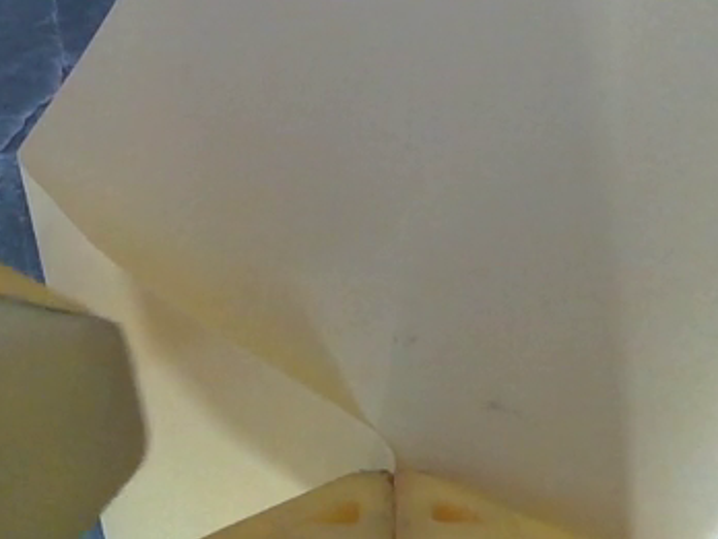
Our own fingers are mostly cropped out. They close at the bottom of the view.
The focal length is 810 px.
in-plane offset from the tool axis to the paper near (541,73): right by 1.5 cm, up by 4.8 cm
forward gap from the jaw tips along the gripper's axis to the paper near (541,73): 1.6 cm
